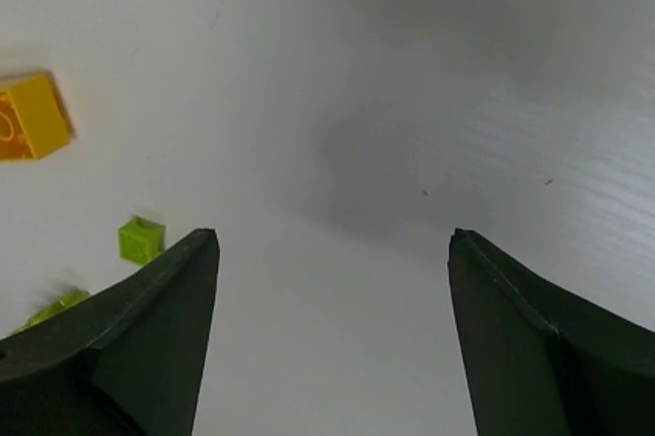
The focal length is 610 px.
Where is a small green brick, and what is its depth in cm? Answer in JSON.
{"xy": [142, 238], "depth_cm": 25.7}
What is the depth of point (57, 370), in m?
0.066
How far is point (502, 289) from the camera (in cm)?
10.3
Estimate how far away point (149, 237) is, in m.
0.258
